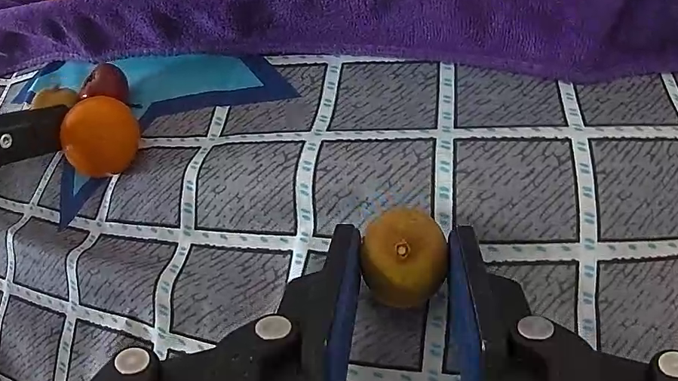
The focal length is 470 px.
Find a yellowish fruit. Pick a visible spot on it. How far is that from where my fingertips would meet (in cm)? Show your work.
Where the fingertips would meet: pixel (407, 250), depth ≈ 12.9 cm
Yellowish fruit: pixel (404, 253), depth ≈ 10.7 cm
Forward = object depth - fingertip depth = 10.7 - 12.9 = -2.2 cm
Right of the fingertips ≈ -0.1 cm
Down from the fingertips ≈ -0.5 cm
Total distance = √(forward² + right² + down²) = √((-2.2)² + (-0.1)² + (-0.5)²) = 2.3 cm
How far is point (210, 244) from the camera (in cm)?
13.7
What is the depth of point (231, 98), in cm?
17.3
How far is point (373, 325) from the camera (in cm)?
11.8
